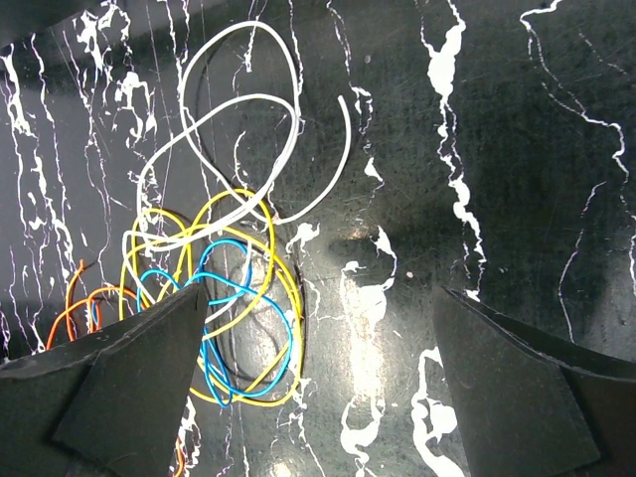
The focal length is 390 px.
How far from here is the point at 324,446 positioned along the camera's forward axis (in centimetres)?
21.0

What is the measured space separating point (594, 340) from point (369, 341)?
9.3cm

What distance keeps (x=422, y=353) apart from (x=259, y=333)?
9.1 cm

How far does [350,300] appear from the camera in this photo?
19.2 cm

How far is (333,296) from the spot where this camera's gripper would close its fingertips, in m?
0.048

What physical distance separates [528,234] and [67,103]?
0.989ft

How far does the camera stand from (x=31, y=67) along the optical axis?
0.930ft

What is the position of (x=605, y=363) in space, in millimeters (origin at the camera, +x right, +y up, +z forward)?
(55, -23, 74)

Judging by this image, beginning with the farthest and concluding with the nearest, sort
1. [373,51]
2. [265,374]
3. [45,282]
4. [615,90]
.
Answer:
[45,282], [265,374], [373,51], [615,90]

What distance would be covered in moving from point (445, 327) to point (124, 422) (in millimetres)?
98

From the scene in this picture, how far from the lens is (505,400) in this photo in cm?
8.9

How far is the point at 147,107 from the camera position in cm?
23.7

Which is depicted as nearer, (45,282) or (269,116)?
(269,116)

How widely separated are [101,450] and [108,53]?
25.1cm

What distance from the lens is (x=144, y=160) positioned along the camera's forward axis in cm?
24.3

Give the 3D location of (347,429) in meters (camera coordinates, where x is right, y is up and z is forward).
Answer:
(0.013, -0.098, 0.203)

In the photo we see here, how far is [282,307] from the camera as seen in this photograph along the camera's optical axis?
8.29 inches

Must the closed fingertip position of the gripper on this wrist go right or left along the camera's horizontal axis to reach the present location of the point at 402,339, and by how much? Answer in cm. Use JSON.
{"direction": "right", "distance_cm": 4.0}

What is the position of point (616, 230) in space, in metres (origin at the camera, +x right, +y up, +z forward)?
(0.108, 0.005, 0.141)

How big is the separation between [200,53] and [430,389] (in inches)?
8.30

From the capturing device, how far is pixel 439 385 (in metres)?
0.178

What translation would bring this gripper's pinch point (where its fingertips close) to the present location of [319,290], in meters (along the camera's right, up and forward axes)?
(0.000, -0.005, 0.050)

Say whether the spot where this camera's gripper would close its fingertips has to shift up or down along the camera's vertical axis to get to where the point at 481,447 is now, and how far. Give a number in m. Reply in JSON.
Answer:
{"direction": "down", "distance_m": 0.035}

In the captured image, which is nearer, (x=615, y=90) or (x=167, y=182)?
(x=615, y=90)

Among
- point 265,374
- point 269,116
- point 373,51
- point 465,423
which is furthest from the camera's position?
point 265,374

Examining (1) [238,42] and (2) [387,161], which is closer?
(2) [387,161]

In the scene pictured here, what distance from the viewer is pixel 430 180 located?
0.168 meters
